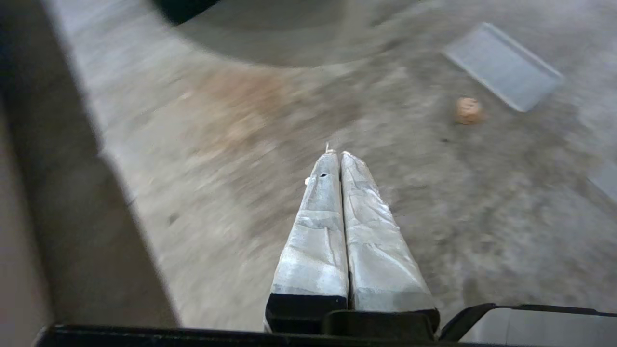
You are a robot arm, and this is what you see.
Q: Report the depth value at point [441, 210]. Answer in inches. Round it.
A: around 28 inches
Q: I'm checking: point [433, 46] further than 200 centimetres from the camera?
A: no
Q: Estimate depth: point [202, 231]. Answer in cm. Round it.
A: around 71 centimetres
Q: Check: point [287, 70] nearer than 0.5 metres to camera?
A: no
